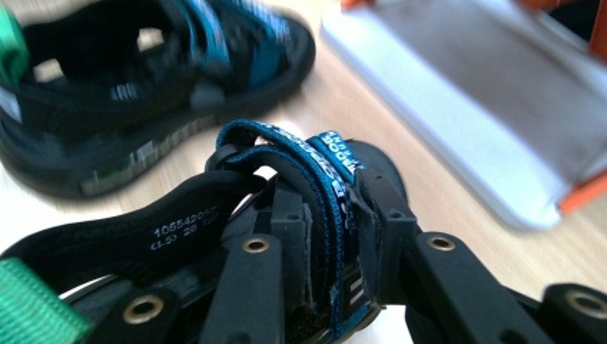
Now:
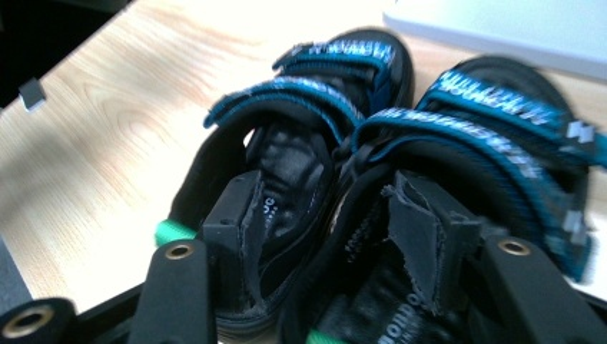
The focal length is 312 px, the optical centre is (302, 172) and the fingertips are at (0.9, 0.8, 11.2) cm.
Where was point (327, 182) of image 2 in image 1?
[176, 83]
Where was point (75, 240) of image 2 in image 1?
out of view
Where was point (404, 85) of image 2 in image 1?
[296, 73]
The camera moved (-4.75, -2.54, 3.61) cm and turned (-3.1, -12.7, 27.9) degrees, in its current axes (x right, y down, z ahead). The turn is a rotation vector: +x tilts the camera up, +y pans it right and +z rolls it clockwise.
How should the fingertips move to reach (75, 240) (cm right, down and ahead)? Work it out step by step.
In image 1: out of view, so can't triangulate
Depth by eye: about 21.9 cm
Right of the camera: about -16.1 cm
Down from the camera: about 4.8 cm
Offset = (right, down, depth) - fingertips = (-16.1, 4.8, 21.9) - (0.9, 0.8, 11.2) = (-17.0, 4.0, 10.7) cm
Would the fingertips close on that exact spot? no
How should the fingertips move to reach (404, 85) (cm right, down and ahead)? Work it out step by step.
In image 1: (296, 73)
Lens distortion: small
Corrected for the turn = (296, 73) rotated by (3.1, 12.7, -27.9) degrees = (312, 52)
Parallax in x = 312 - 404 = -92 px
Pixels from centre = 312 - 302 = 10 px
Depth = (focal length * move right - pixels from centre * move ahead) / parallax = (312 * (-4.75) - 10 * 3.61) / (-92) = (-1482 - 36.1) / (-92) = -1518.1 / (-92) = 16.5 cm
Right of the camera = (x - centre x) * depth / focal length = (404 - 302) * 16.5 / 312 = 5.4 cm
Down from the camera = (y - centre y) * depth / focal length = (85 - 172) * 16.5 / 312 = -4.6 cm
Offset = (right, down, depth) - fingertips = (5.4, -4.6, 16.5) - (0.9, 0.8, 11.2) = (4.5, -5.4, 5.3) cm
Would the fingertips close on that exact spot? no
